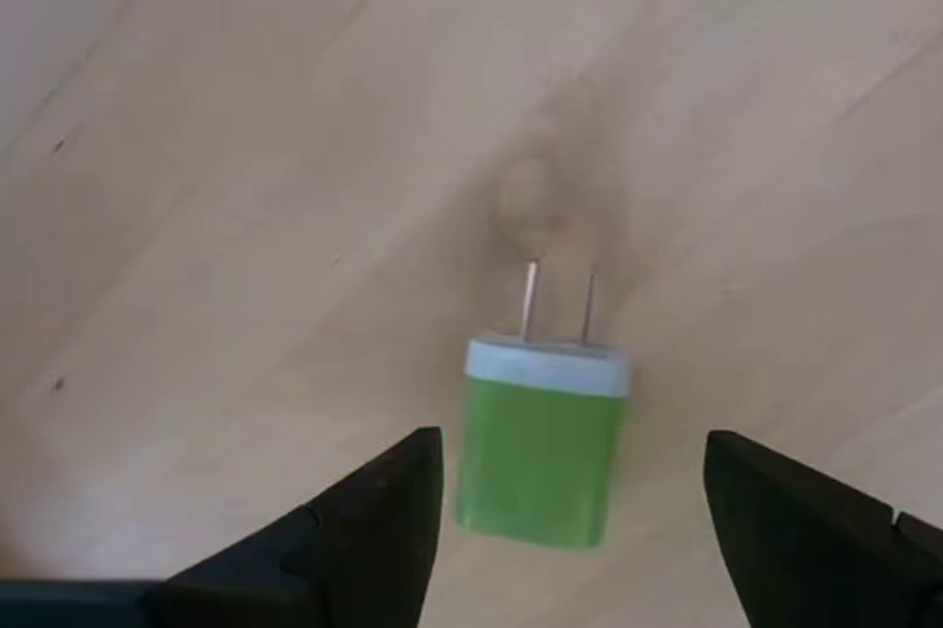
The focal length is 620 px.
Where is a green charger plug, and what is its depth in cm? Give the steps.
Pixel: (545, 387)
Edge pixels: (467, 390), (623, 416)
Apparent size = sqrt((623 - 467)^2 + (416 - 390)^2) = 158 px
Physical size: about 3.1 cm
Depth = focal length * physical size / apparent size = 620 * 3.1 / 158 = 12.2 cm
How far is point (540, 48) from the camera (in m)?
0.140
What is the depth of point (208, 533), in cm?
16.9
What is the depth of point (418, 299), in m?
0.151
